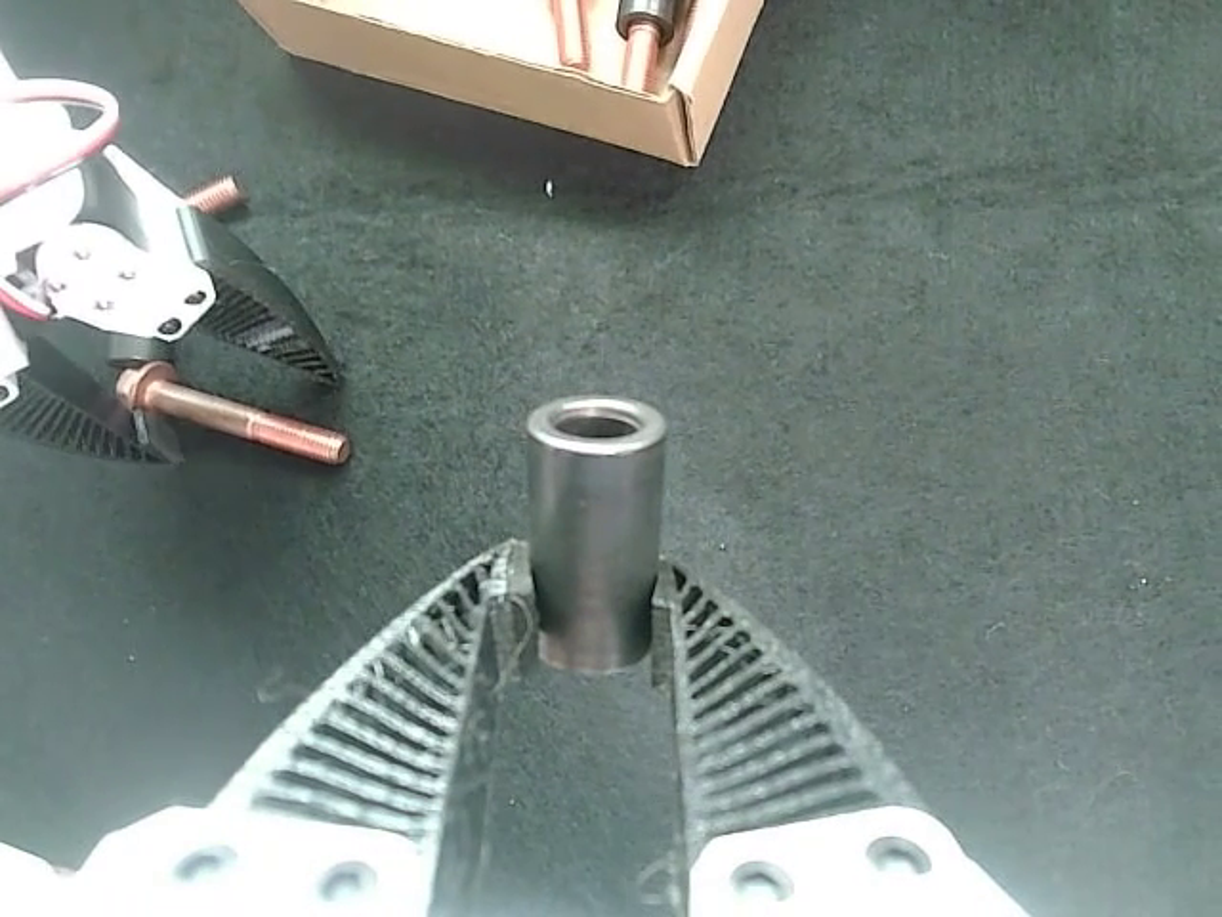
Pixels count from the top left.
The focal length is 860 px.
Figure out the length of the upright grey sleeve located at x=594, y=526.
A. 0.9 inches B. 1.6 inches C. 4.4 inches D. 2.6 inches
B
What's the depth to the upright grey sleeve located at x=594, y=526?
A. 1.0 inches B. 2.1 inches C. 0.5 inches D. 4.6 inches
D
How wide does the hand have to open to take the upright grey sleeve located at x=594, y=526?
0.7 inches
